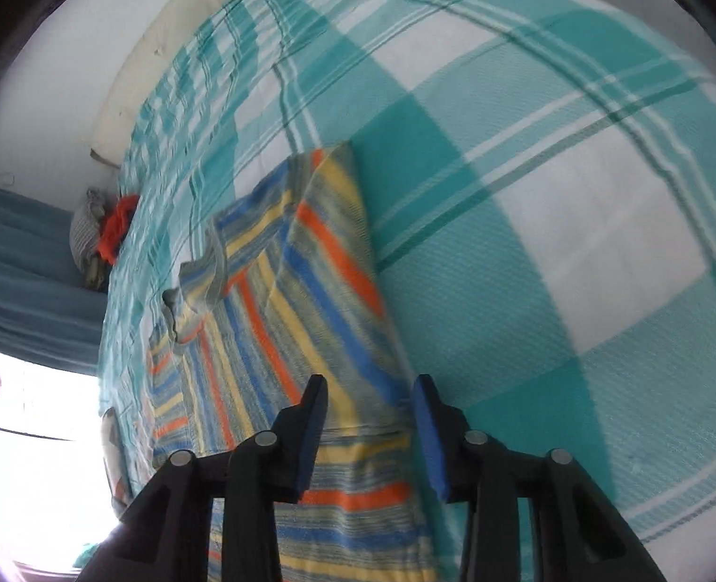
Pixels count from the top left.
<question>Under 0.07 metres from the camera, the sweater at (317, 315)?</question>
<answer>No</answer>
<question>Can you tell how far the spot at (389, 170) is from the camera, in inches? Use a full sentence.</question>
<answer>Along the camera's viewing axis, the spot at (389, 170) is 5.7 inches out.</answer>
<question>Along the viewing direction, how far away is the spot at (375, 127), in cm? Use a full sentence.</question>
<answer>The spot at (375, 127) lies at roughly 15.4 centimetres from the camera.</answer>
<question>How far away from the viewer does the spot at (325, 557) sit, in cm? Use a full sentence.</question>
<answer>From where the picture was taken, the spot at (325, 557) is about 11.4 centimetres away.</answer>
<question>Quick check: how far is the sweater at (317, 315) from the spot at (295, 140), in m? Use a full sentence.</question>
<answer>The direct distance between the sweater at (317, 315) and the spot at (295, 140) works out to 0.142 metres.</answer>
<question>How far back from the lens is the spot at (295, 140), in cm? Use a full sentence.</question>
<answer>The z-distance from the camera to the spot at (295, 140) is 20.1 centimetres.</answer>
